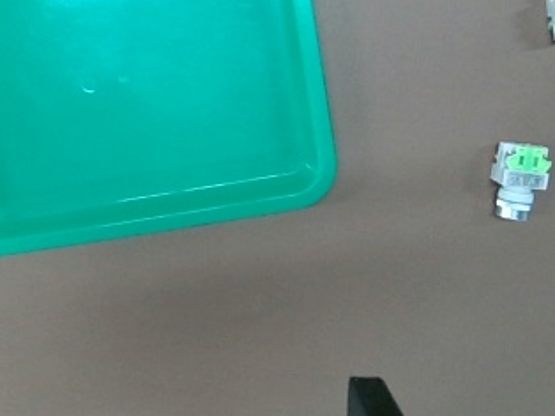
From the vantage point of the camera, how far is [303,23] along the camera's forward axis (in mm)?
545

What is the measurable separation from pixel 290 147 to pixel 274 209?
5.6 cm

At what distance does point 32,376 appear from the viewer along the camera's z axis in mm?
635

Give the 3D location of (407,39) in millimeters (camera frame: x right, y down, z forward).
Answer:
(108, -141, 581)

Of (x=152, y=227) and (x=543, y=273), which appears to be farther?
(x=543, y=273)

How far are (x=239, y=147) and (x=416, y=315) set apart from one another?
218 millimetres

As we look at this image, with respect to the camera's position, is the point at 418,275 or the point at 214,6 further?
the point at 418,275

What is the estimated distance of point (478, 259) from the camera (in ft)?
2.07

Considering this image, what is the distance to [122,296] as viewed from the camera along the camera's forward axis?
2.038ft

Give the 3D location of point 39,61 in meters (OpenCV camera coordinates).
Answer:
(-0.205, -0.126, 0.565)

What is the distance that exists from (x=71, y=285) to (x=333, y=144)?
0.27 meters

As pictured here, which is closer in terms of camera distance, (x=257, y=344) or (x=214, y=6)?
(x=214, y=6)

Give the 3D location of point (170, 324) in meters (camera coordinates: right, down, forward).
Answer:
(-0.098, 0.105, 0.630)

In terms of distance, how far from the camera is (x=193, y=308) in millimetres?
627

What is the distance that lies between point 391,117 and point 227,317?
0.23m

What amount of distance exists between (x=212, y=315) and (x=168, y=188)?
4.86 inches

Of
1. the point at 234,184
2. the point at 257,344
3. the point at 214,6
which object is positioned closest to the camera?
the point at 214,6

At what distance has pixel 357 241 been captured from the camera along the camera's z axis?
621 mm

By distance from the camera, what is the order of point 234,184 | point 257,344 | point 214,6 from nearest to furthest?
point 214,6 → point 234,184 → point 257,344

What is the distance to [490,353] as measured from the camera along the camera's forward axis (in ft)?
2.14

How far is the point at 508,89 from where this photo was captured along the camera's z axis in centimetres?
59.7

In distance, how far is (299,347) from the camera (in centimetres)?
64.2

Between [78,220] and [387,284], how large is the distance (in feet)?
0.91
